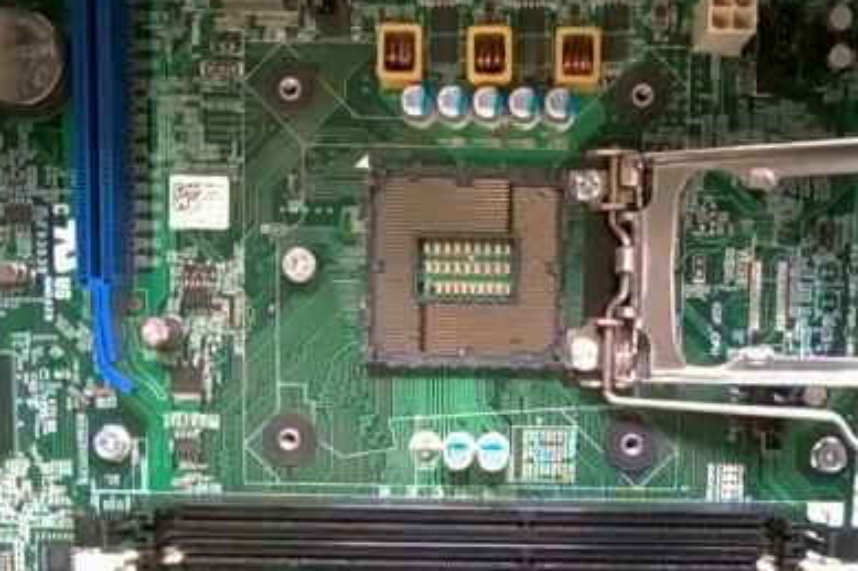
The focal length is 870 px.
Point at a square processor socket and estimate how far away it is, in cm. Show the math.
Location: (466, 241)
Edge pixels: (465, 170), (465, 364)
Span in pixels = 364 - 170 = 194 px
Physical span ~ 4.1 cm
Depth = focal length * physical span / span in pixels = 870 * 4.1 / 194 = 18.4 cm
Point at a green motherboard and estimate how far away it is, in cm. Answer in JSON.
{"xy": [365, 248], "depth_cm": 18.8}
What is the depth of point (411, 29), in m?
0.178
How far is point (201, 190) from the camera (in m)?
0.187
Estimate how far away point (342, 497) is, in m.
0.191
